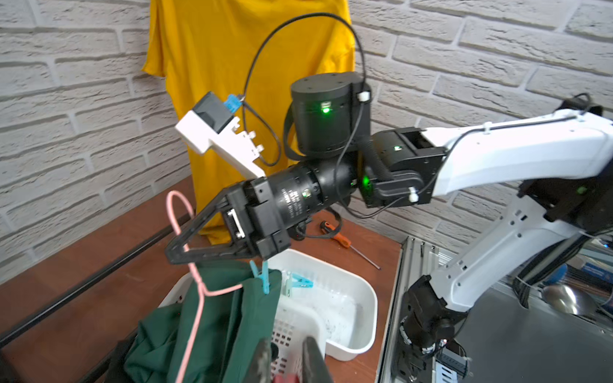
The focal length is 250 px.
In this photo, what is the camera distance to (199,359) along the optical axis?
0.275 metres

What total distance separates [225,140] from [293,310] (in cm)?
31.5

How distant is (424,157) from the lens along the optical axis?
9.96 inches

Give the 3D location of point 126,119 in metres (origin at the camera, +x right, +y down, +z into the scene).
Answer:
(-0.451, -0.169, 0.599)

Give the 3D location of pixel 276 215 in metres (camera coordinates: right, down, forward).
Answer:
(-0.028, 0.021, 0.224)

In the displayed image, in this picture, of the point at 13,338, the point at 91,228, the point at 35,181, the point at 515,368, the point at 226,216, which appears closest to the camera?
the point at 226,216

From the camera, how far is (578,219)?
307 mm

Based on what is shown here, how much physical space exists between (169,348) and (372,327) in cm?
35.2

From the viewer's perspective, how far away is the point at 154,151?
69.7cm

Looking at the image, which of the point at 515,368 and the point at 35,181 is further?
the point at 515,368

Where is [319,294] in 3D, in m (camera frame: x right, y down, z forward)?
(0.028, 0.222, 0.563)

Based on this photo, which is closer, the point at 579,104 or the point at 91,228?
the point at 579,104

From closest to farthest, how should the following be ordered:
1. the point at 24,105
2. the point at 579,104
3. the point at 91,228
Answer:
the point at 579,104 < the point at 24,105 < the point at 91,228

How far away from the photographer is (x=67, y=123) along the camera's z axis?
490mm

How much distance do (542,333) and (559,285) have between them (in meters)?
0.160

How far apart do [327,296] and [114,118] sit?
2.107 feet

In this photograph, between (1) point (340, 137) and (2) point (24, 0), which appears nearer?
(1) point (340, 137)

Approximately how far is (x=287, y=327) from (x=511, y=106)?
2.037 feet

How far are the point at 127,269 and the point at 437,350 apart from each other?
65.9 centimetres

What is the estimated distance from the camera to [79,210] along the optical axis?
1.822 ft

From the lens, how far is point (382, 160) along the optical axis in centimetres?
25.7

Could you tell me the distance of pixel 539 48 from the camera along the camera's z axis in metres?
0.513

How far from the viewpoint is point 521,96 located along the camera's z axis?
550mm
